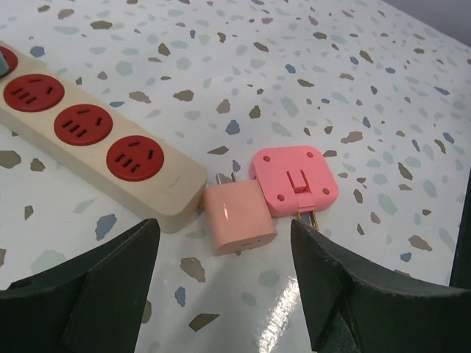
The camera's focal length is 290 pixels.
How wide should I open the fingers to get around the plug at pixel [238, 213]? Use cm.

about 4.1 centimetres

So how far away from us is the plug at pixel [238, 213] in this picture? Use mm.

about 192 millimetres

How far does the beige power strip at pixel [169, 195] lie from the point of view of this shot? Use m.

about 0.185 metres

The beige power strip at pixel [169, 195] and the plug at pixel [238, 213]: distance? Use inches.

about 1.8 inches

